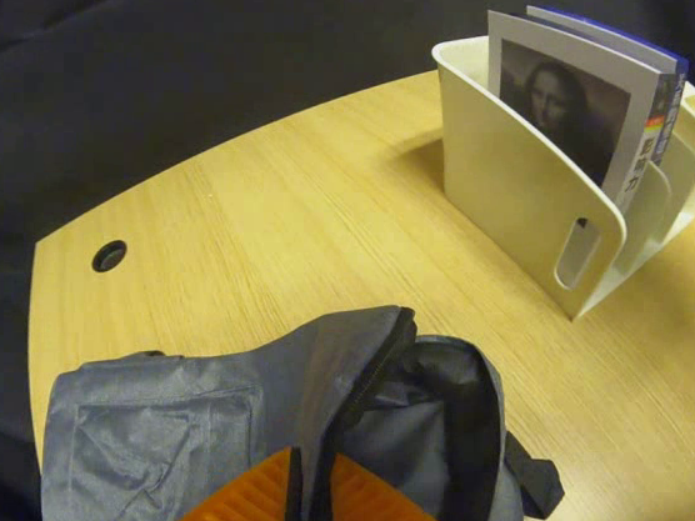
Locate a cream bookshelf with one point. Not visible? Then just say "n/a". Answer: <530, 184>
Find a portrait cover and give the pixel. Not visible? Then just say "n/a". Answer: <566, 108>
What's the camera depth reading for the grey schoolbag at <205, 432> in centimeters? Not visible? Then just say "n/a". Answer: 26.4
